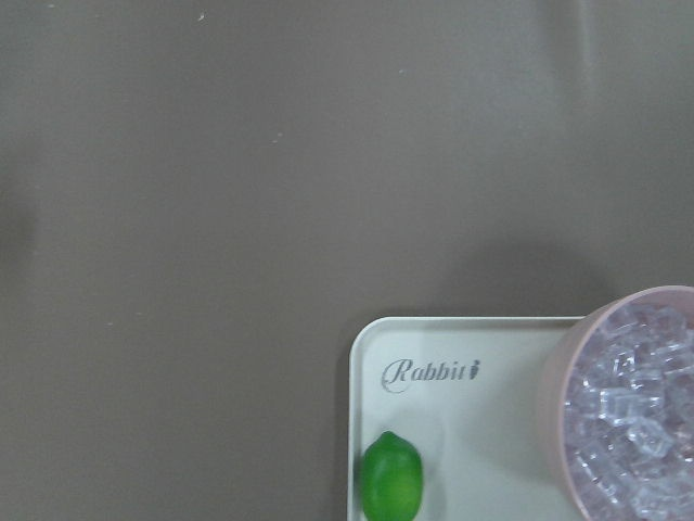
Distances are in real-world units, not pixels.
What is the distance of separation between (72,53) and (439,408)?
1.372 feet

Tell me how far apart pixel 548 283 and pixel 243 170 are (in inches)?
11.36

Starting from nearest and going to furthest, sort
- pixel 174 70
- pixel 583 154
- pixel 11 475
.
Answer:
pixel 11 475 < pixel 174 70 < pixel 583 154

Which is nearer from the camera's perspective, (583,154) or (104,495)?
(104,495)

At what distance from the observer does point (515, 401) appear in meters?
0.437

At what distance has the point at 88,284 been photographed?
1.266ft

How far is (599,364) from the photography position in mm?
400

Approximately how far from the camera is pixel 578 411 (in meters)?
0.379

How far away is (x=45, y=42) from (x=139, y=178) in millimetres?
133

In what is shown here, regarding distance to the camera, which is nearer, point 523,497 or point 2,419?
point 2,419

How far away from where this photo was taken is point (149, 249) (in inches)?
15.65

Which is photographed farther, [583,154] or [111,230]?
[583,154]

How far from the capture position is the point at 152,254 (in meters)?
0.398

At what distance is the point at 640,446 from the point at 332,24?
0.433m

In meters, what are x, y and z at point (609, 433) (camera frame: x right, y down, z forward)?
(0.200, 0.130, 0.384)

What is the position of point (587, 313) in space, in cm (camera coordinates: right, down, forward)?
(22.0, 4.6, 46.3)

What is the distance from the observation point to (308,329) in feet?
1.356

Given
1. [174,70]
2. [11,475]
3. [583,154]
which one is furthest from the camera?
[583,154]

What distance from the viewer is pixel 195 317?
39.8 centimetres

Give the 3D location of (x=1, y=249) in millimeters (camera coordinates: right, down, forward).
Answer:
(-260, -11, 378)

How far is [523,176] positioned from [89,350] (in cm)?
39.7

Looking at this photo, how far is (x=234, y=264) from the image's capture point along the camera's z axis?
1.341 feet

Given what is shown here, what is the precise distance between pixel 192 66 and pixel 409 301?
0.269 meters
